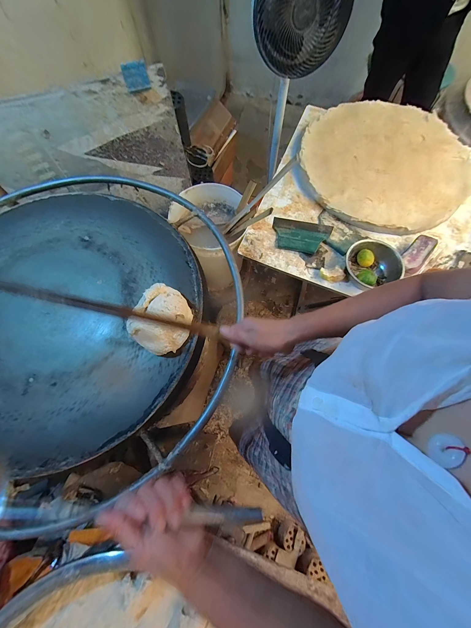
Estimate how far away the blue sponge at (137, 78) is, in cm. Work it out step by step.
Edges: (132, 61), (139, 92)
True size ≈ 8.8 cm
Size in pixels = √((139 - 132)² + (92 - 61)²) = 32 px
Focal length ≈ 240 px
Distance from the camera = focal length · true size / size in pixels = 240 · 8.8 / 32 = 66.0 cm
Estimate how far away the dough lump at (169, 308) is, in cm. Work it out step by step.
Edges: (179, 291), (144, 349)
True size ≈ 13.8 cm
Size in pixels = √((179 - 144)² + (349 - 291)²) = 68 px
Distance from the camera = focal length · true size / size in pixels = 240 · 13.8 / 68 = 48.7 cm
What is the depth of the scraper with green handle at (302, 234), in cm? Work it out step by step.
Edges: (272, 225), (330, 234)
True size ≈ 19.5 cm
Size in pixels = √((330 - 272)² + (234 - 225)²) = 59 px
Distance from the camera = focal length · true size / size in pixels = 240 · 19.5 / 59 = 79.3 cm
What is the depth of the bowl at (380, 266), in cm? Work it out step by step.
Edges: (346, 271), (399, 253)
True size ≈ 16.9 cm
Size in pixels = √((399 - 346)² + (271 - 253)²) = 56 px
Distance from the camera = focal length · true size / size in pixels = 240 · 16.9 / 56 = 72.4 cm
